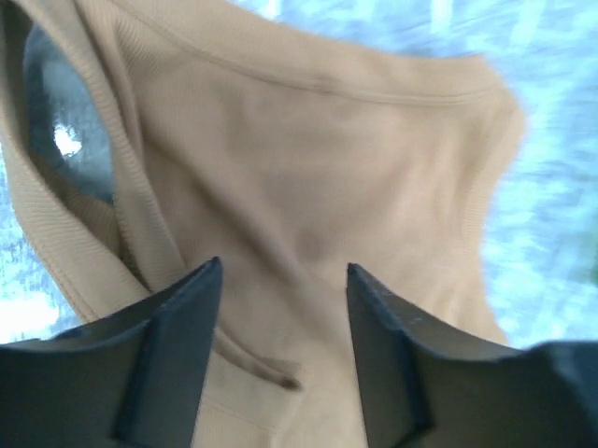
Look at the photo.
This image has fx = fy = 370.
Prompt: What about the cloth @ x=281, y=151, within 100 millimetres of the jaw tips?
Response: yes

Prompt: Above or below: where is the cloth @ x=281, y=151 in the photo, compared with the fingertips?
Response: above

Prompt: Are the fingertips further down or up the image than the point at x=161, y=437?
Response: up

